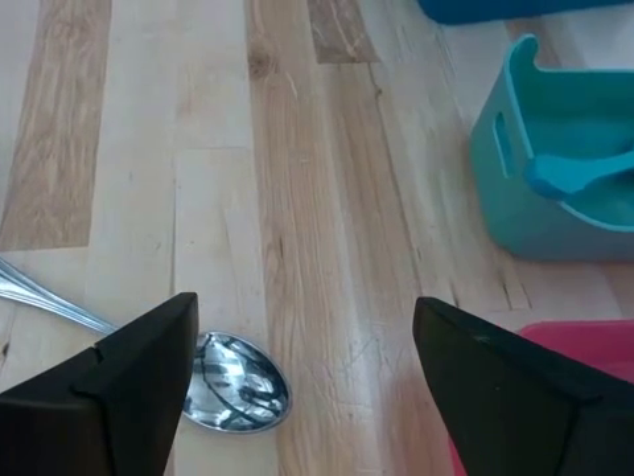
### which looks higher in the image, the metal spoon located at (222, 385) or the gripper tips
The gripper tips.

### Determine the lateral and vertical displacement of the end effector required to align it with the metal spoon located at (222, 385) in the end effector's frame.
1.2 inches left; 2.5 inches down.

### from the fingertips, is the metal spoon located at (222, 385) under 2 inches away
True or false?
False.

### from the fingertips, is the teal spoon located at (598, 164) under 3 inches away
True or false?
False.

